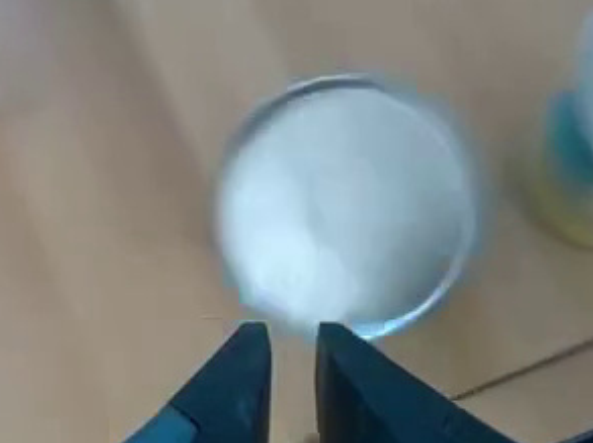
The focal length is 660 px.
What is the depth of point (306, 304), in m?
0.168
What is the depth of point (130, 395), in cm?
32.8
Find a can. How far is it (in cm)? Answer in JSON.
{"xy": [428, 118], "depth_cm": 17.0}
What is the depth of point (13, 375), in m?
0.347
